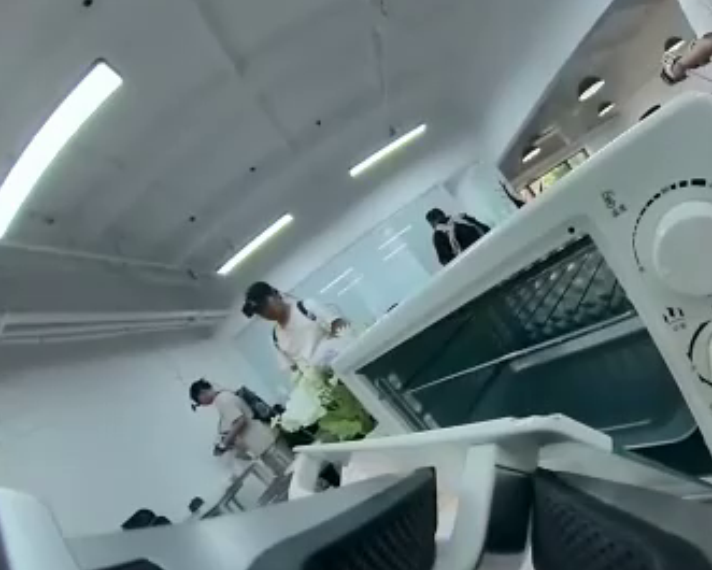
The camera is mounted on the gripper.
**Question:** What's the depth of the white door handle located at (480, 497) in this frame? I need it in cm.
**Answer:** 8 centimeters.

**Question:** Which is nearer to us in this shot, pixel (534, 166) or pixel (631, 343)?
**Answer:** Pixel (631, 343).

**Question:** Pixel (493, 24) vs pixel (405, 278): is the first one nearer the camera?
**Answer:** Yep.

**Question:** Range to pixel (229, 231)? I need it in cm.
**Answer:** 581 centimeters.

**Question:** Work out how much farther pixel (349, 302) lies from the camera than pixel (362, 100) does. I need it in cm.
**Answer:** 95 centimeters.

